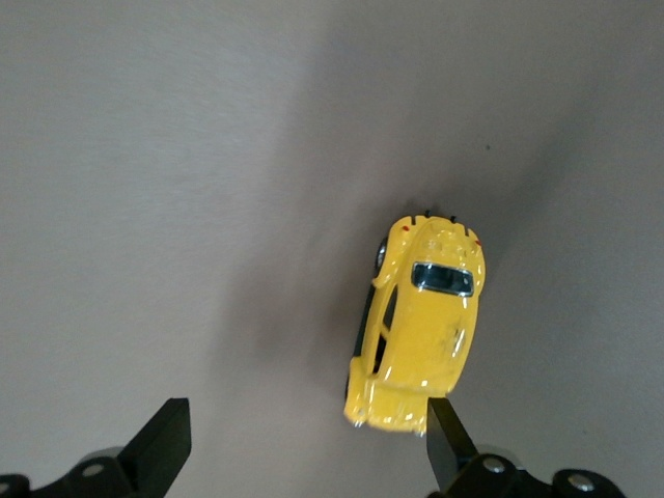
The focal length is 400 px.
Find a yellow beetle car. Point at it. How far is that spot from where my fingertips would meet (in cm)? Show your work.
Where the fingertips would meet: pixel (309, 405), depth ≈ 16.4 cm
Yellow beetle car: pixel (420, 310), depth ≈ 16.4 cm
Forward = object depth − fingertip depth = 16.4 − 16.4 = 0.0 cm
Right of the fingertips ≈ 4.5 cm
Down from the fingertips ≈ -3.9 cm
Distance = √(forward² + right² + down²) = √(0.0² + 4.5² + (-3.9)²) = 6.0 cm
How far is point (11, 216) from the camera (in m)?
0.181
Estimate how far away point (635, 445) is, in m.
0.230
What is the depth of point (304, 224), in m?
0.188
